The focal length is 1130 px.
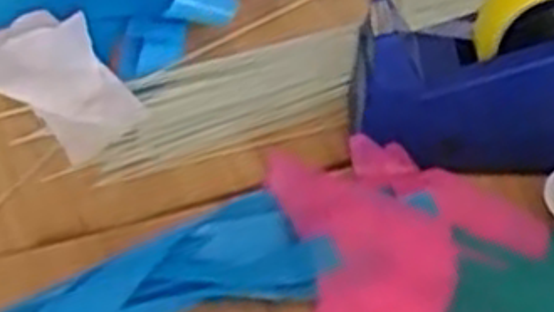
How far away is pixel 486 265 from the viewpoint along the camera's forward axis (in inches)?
24.78

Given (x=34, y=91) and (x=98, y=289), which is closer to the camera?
(x=98, y=289)

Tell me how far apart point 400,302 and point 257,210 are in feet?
0.319

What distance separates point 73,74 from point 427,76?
0.787ft

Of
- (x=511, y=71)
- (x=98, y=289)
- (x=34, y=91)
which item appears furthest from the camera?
(x=34, y=91)

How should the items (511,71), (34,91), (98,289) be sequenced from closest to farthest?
(98,289) < (511,71) < (34,91)

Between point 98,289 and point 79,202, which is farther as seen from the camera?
point 79,202

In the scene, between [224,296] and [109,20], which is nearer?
[224,296]

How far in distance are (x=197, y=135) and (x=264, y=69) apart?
0.249 feet

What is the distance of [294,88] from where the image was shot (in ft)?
2.504

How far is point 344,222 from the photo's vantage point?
64.7cm

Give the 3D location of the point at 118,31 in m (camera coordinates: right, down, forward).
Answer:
(-0.114, -0.090, 0.807)

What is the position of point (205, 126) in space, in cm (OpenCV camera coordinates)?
(-4.7, -1.9, 74.0)

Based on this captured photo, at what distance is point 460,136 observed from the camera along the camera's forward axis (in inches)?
26.88

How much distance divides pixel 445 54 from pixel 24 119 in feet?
0.919

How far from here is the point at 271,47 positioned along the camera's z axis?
79.7 centimetres

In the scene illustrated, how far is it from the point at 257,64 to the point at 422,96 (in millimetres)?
152

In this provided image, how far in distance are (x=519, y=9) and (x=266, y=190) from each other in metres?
0.181

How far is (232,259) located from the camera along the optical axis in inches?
25.20

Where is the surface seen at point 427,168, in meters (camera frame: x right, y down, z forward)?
(0.092, 0.008, 0.696)

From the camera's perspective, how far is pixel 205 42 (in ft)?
2.623

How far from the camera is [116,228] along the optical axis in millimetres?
677

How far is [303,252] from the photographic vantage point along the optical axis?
0.651 meters
